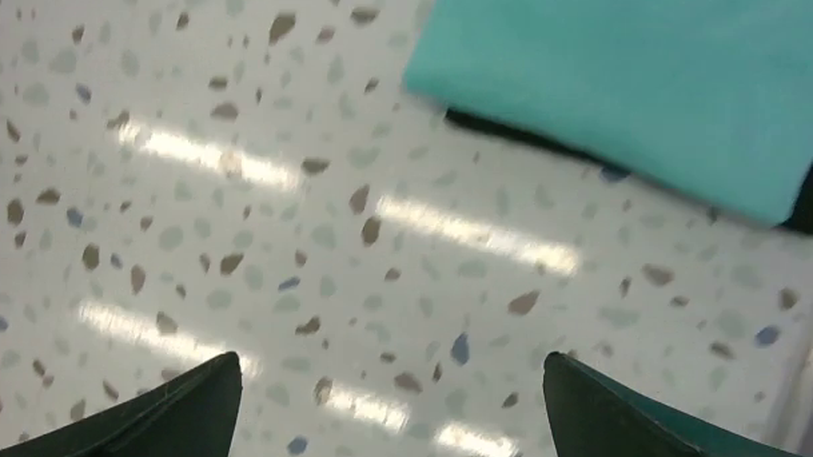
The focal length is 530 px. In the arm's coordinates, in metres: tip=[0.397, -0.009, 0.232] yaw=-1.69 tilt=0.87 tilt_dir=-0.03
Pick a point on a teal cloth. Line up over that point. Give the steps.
Teal cloth: at (677, 78)
Where the gripper would land: (426, 327)
Offset right in the image ≈ 0.154 m
Offset up in the image ≈ 0.154 m
Image right, in the arm's axes = (cos(yaw), sin(yaw)) = (cos(-1.69), sin(-1.69)) = (-0.119, -0.993)
Image up, in the arm's axes = (-sin(yaw), cos(yaw)) = (0.993, -0.119)
Move = offset right × image right + offset up × image up = 0.154 × (-0.119, -0.993) + 0.154 × (0.993, -0.119) = (0.135, -0.171) m
Target = tip + move = (0.397, -0.009) + (0.135, -0.171) = (0.532, -0.180) m
Distance to move = √(0.135² + (-0.171)²) = 0.218 m
Lined up before moving (within 0.02 m)? 0.218 ≥ 0.02, so no
